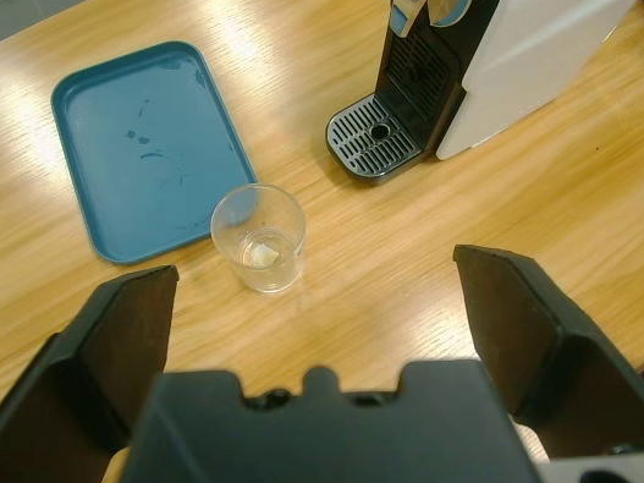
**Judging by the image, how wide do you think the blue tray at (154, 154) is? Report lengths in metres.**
0.172m

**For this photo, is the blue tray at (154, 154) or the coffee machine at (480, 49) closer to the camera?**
the coffee machine

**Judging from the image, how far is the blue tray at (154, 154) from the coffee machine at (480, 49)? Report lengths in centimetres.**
31.3cm

